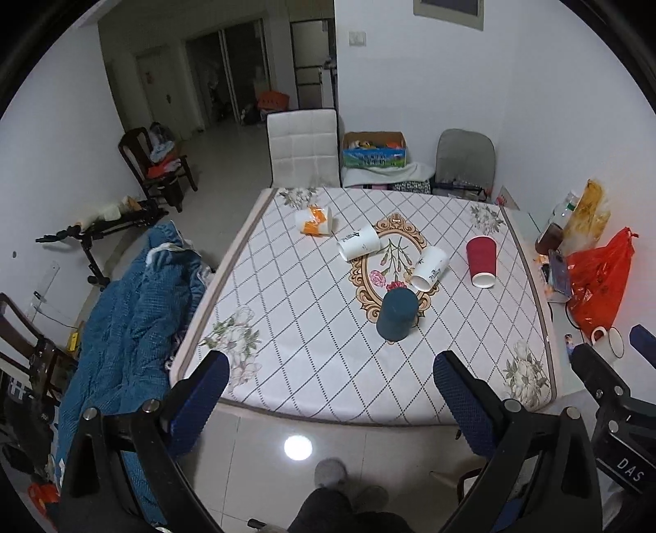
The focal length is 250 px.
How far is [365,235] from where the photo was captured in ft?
1.909

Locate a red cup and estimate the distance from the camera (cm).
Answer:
(482,262), 51.7 cm

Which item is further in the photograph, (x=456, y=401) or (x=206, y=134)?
(x=206, y=134)

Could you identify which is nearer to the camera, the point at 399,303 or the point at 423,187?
the point at 399,303

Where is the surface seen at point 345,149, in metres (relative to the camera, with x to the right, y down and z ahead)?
(0.071, -0.685, 1.203)

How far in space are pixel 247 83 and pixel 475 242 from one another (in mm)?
4591

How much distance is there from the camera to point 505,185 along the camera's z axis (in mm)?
1129

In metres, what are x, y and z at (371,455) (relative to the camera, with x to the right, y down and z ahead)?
(0.170, 0.773, 0.878)

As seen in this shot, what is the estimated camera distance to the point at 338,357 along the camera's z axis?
46.4 cm

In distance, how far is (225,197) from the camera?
2.110 meters

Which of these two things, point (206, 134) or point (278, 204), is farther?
point (206, 134)

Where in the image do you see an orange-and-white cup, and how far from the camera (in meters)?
(313, 220), 0.630 meters

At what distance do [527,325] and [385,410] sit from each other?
40.8cm

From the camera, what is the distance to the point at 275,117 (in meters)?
1.160

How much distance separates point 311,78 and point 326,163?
2917 mm

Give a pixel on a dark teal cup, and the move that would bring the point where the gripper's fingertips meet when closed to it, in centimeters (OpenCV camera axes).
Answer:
[396,314], offset (10.7, 2.6, 27.2)

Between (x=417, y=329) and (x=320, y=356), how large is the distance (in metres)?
0.207

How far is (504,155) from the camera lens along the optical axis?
1081mm

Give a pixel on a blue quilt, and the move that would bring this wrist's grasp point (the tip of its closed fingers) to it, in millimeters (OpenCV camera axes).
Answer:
(131, 308), offset (-947, 106, 757)

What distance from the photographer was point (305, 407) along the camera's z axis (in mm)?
406

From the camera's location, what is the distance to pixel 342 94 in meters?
1.126

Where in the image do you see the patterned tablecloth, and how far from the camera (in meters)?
[286, 311], 0.534 meters
